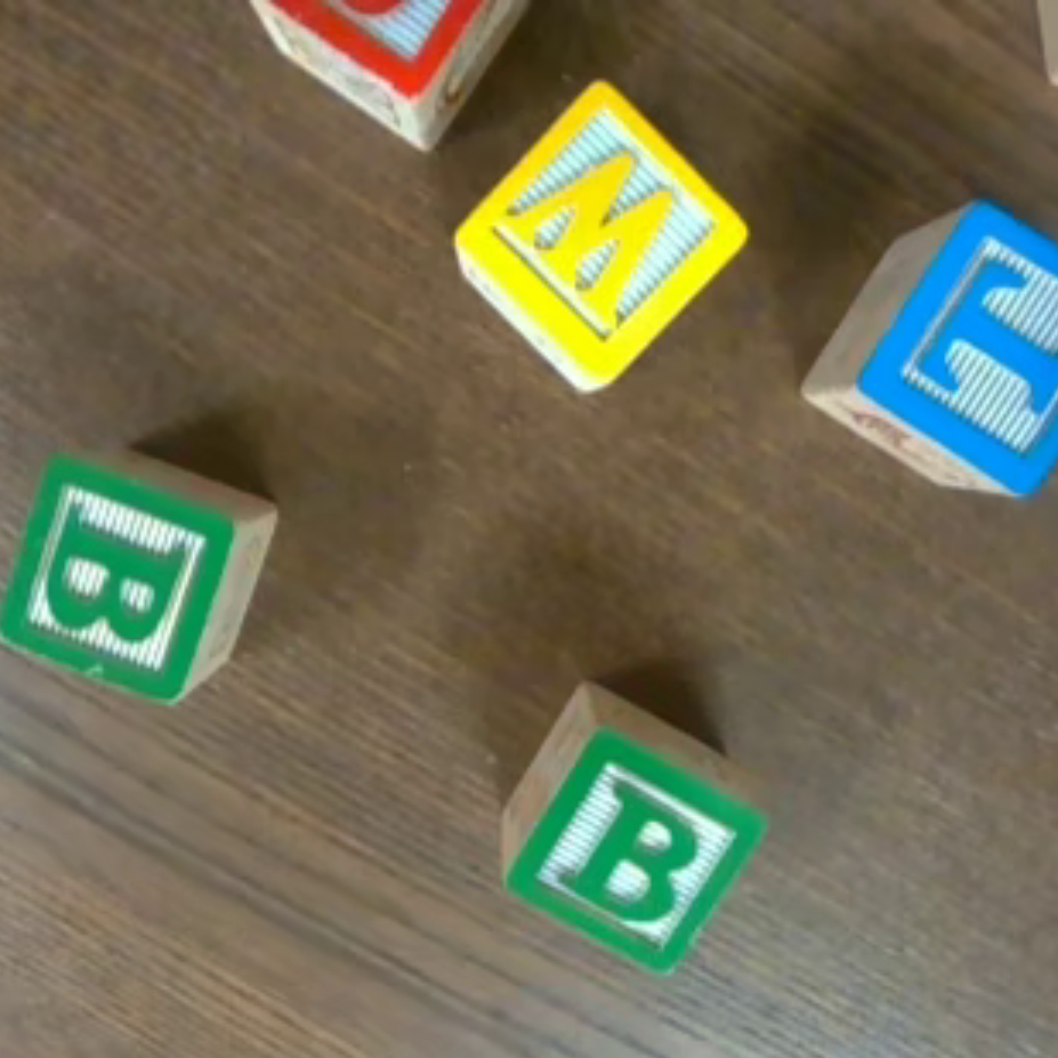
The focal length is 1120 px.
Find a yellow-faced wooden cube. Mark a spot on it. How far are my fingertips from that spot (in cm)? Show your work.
Where the fingertips would meet: pixel (456, 1011), depth ≈ 9.5 cm
Yellow-faced wooden cube: pixel (597, 237), depth ≈ 15.1 cm
Forward = object depth - fingertip depth = 15.1 - 9.5 = 5.6 cm
Right of the fingertips ≈ 1.9 cm
Down from the fingertips ≈ -8.5 cm
Straight-line distance = sqrt(forward^2 + right^2 + down^2) = sqrt(5.6^2 + 1.9^2 + (-8.5)^2) = 10.4 cm
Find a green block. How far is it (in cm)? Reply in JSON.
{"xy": [142, 552], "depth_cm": 16.3}
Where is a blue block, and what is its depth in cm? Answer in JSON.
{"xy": [994, 364], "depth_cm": 15.3}
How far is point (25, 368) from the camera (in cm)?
19.0
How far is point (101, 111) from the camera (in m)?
0.183
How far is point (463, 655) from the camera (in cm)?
19.5
